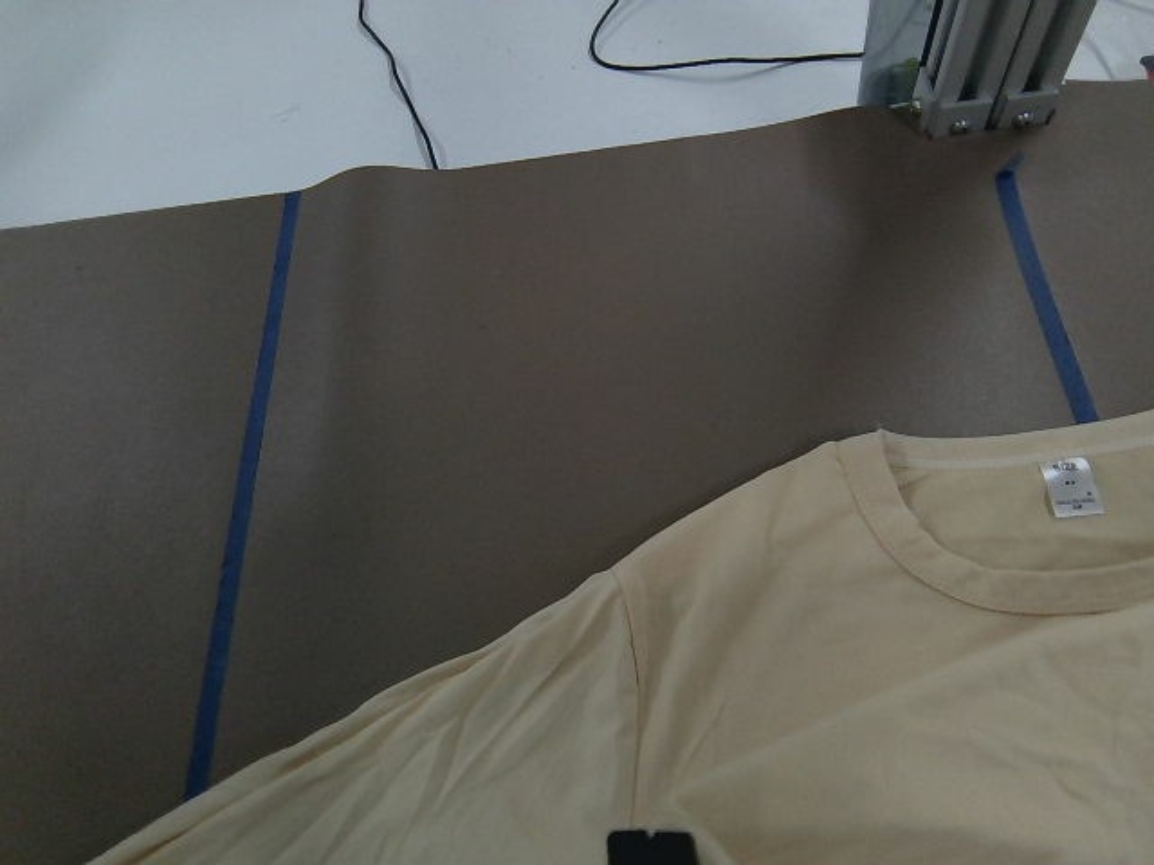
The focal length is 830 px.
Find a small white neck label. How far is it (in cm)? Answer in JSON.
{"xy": [1071, 487], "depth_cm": 35.7}
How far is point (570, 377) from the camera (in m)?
0.42
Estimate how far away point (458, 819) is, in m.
0.33
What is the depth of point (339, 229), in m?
0.49
